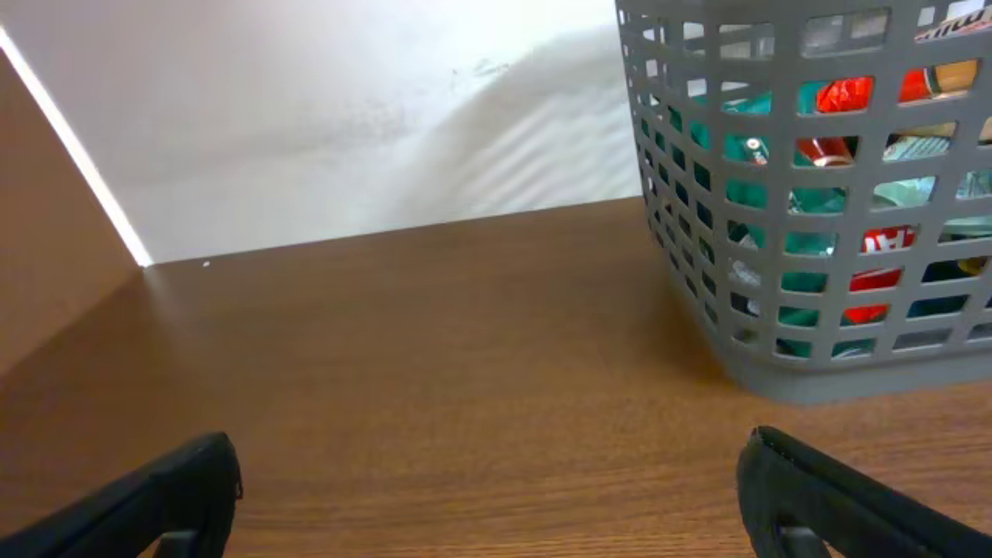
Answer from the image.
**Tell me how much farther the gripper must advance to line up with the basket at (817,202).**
About 5.8 inches along the axis.

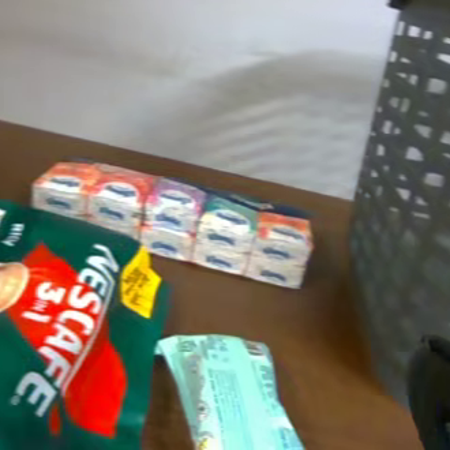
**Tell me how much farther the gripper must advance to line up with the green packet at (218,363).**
About 5.4 inches along the axis.

